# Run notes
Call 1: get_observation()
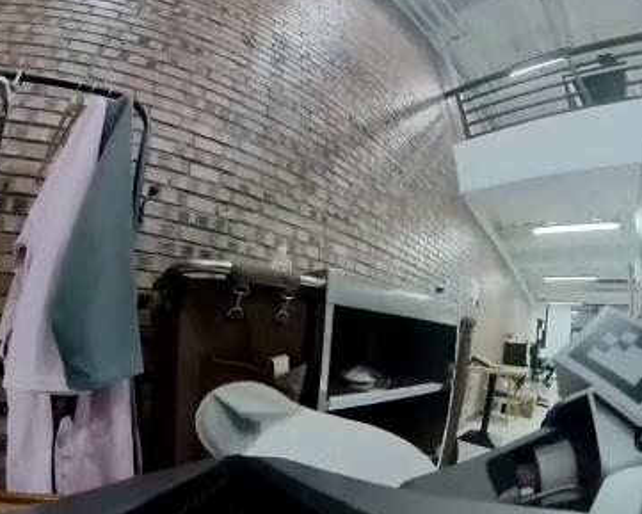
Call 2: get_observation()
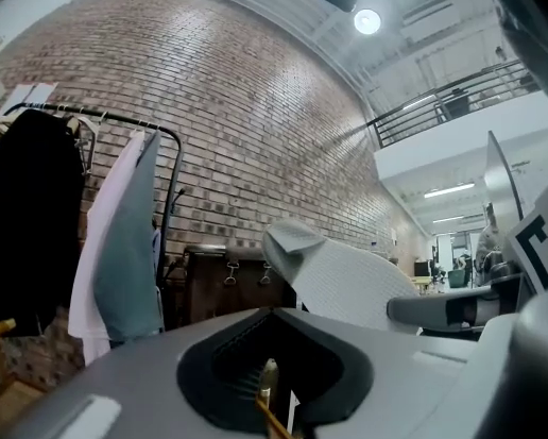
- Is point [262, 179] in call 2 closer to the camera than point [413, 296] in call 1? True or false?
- false
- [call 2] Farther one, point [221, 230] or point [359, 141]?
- point [359, 141]
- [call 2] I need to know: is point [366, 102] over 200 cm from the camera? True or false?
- true
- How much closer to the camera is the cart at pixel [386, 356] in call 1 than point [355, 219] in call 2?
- 49.7 cm
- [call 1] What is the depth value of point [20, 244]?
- 40.6 cm
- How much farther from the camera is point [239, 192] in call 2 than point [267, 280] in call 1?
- 43.7 cm
